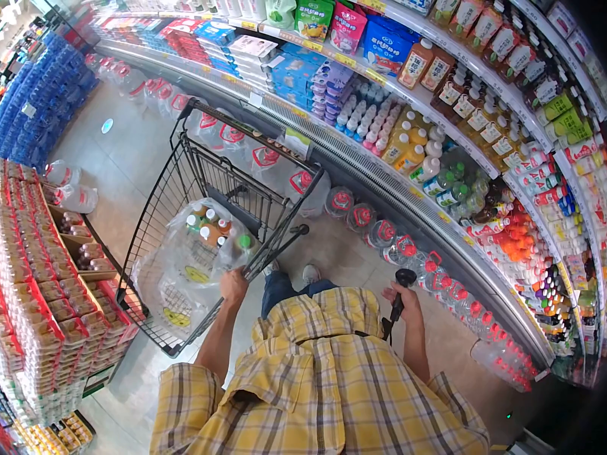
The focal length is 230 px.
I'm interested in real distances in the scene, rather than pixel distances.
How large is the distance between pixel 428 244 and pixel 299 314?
0.94 m

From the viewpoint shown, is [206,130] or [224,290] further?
[206,130]

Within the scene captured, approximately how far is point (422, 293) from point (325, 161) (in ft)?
3.43

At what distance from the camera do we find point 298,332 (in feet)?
1.53

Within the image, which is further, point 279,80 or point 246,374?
point 279,80

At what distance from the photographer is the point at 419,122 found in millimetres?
942

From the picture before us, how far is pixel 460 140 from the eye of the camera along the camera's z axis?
2.313ft

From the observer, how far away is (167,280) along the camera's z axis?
0.96 meters

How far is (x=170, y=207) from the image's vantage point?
0.79m

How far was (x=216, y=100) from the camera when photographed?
1196 millimetres

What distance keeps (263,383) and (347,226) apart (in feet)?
3.81

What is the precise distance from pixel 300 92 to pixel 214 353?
1.09m

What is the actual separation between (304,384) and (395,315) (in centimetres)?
40.1

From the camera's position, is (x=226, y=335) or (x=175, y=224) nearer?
(x=226, y=335)

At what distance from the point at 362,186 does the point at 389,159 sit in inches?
8.59

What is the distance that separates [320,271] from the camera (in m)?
1.39

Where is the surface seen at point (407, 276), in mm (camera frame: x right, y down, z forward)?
(303, 140, 616)

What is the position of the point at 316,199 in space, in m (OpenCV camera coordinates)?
(0.071, -0.154, 1.270)

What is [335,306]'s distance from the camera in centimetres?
55.5

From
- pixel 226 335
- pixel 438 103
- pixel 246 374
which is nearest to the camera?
pixel 246 374

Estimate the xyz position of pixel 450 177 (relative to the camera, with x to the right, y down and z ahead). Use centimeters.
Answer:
(67.1, -21.5, 88.4)

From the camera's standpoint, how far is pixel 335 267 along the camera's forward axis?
1.41 m

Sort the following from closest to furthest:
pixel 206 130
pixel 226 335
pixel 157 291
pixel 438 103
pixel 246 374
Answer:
pixel 246 374 → pixel 226 335 → pixel 438 103 → pixel 157 291 → pixel 206 130
